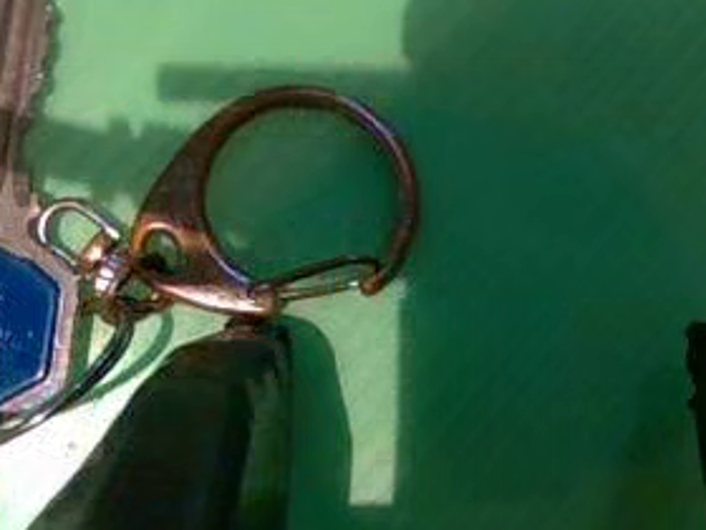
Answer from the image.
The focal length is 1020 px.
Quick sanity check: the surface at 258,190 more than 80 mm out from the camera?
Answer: Yes
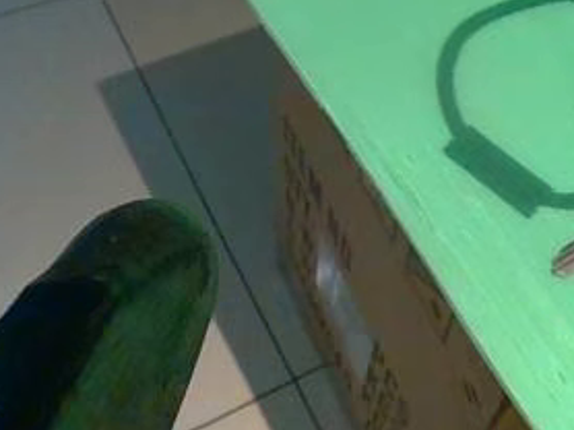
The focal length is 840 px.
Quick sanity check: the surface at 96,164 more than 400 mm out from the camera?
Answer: Yes
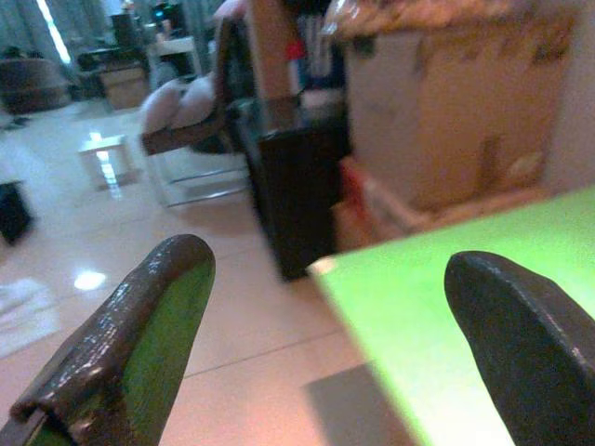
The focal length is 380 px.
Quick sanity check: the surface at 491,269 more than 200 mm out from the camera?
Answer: No
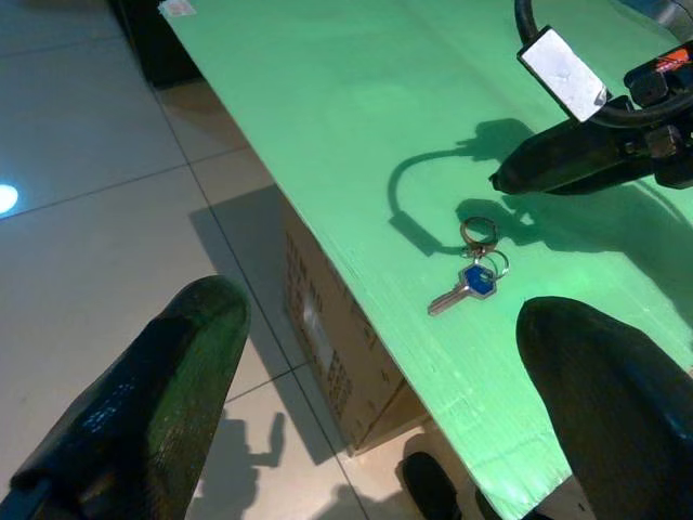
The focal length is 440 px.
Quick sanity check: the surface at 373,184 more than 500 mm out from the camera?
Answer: No
